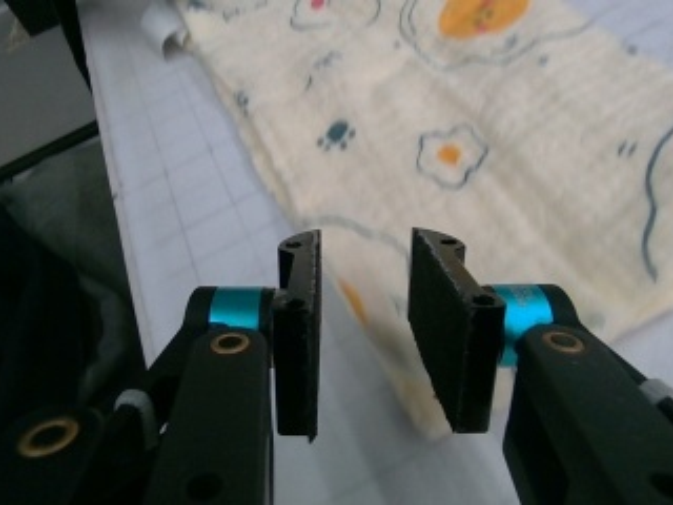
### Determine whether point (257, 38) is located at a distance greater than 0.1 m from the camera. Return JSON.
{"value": true}

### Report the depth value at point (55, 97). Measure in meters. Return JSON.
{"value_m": 1.535}

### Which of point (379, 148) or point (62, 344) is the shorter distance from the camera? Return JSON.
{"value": "point (379, 148)"}

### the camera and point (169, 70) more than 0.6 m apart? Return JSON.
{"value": false}

